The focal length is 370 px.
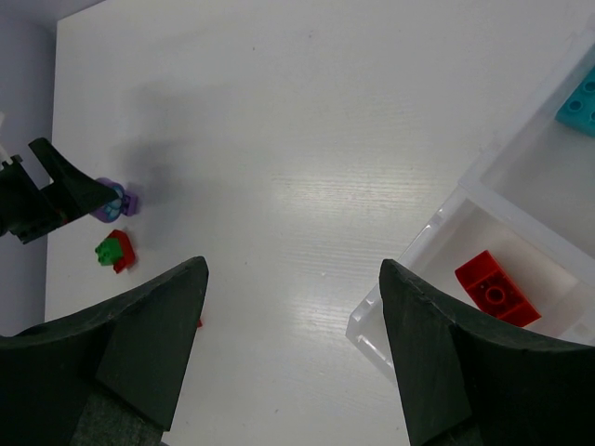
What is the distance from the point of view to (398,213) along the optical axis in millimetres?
358

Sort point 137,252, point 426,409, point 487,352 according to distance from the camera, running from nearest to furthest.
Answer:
point 487,352 → point 426,409 → point 137,252

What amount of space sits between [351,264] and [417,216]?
84 millimetres

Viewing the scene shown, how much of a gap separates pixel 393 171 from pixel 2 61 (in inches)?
29.93

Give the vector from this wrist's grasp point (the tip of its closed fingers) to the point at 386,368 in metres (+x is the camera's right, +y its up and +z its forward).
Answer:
(0.076, -0.111, 0.169)

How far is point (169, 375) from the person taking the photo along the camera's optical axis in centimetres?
11.1

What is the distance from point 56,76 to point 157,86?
31.1cm

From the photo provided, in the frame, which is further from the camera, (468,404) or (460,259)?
(460,259)

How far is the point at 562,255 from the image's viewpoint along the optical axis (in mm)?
223

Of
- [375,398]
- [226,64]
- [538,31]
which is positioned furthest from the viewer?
[226,64]

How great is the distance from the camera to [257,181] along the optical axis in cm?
44.5

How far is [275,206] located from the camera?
431mm

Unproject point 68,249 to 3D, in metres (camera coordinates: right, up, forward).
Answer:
(-0.434, -0.052, 0.662)

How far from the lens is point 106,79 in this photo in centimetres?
61.2

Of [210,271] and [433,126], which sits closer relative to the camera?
[433,126]

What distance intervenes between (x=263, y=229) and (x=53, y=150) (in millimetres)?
259

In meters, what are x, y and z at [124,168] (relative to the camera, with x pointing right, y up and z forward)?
(-0.290, 0.084, 0.581)

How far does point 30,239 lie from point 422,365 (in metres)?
0.509

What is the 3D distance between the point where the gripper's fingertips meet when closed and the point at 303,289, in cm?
26.8

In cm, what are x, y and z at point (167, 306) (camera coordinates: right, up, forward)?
(-4.1, -2.6, 10.9)

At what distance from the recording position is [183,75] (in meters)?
0.516

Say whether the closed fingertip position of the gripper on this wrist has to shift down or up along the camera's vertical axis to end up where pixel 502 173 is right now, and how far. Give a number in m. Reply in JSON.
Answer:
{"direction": "up", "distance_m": 0.060}

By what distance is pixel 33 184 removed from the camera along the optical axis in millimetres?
414

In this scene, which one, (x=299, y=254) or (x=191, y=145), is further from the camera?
(x=191, y=145)

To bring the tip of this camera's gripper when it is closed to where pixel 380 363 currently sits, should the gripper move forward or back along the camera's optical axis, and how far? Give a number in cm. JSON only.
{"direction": "forward", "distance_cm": 17.2}

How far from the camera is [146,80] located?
0.557 meters

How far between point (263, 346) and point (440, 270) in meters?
0.227
